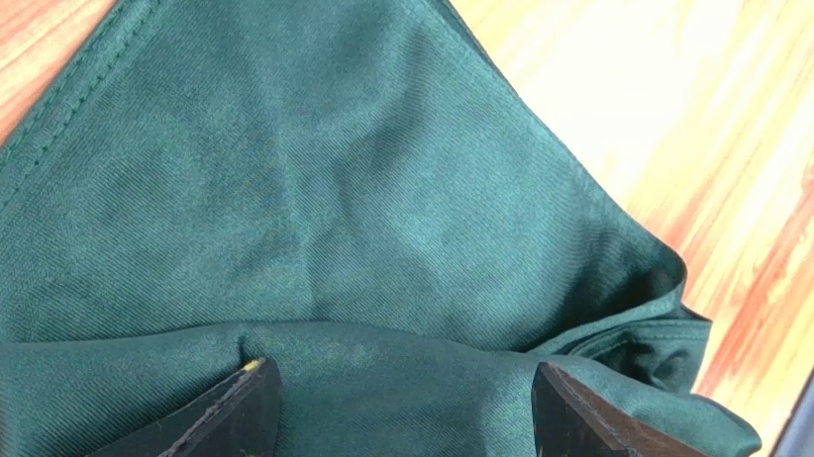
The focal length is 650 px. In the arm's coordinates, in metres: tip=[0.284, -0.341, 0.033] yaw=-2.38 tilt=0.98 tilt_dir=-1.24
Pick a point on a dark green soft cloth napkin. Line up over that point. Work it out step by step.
Dark green soft cloth napkin: at (280, 186)
Going straight down, the gripper lands at: (358, 368)
Offset right in the picture ≈ -0.022 m
Offset up in the picture ≈ 0.045 m
Picture right, in the arm's axes = (cos(yaw), sin(yaw)) = (cos(-2.38), sin(-2.38)) = (-0.724, -0.690)
Picture up, in the arm's axes = (-sin(yaw), cos(yaw)) = (0.690, -0.724)
Move = offset right × picture right + offset up × picture up = -0.022 × (-0.724, -0.690) + 0.045 × (0.690, -0.724) = (0.047, -0.017) m
New position = tip + move = (0.284, -0.341) + (0.047, -0.017) = (0.331, -0.358) m
Length of the move = √(0.047² + (-0.017)²) = 0.050 m
Lined up already (within 0.02 m)? 0.050 ≥ 0.02, so no
